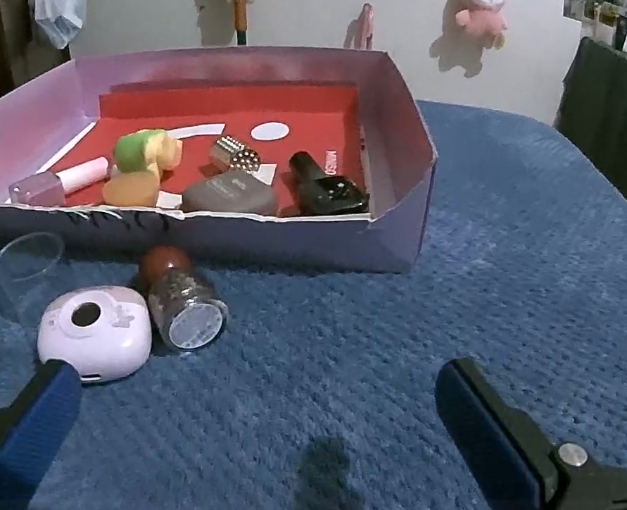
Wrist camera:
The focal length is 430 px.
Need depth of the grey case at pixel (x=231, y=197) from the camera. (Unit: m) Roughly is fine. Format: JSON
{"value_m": 0.24}
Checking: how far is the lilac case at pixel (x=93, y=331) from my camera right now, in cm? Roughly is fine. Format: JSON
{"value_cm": 16}
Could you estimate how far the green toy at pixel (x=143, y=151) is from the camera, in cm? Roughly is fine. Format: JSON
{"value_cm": 27}
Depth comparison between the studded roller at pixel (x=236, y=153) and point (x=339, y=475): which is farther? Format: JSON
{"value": "studded roller at pixel (x=236, y=153)"}
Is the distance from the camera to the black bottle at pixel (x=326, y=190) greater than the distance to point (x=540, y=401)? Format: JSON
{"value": true}
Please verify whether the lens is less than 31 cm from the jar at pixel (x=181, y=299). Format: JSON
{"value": true}
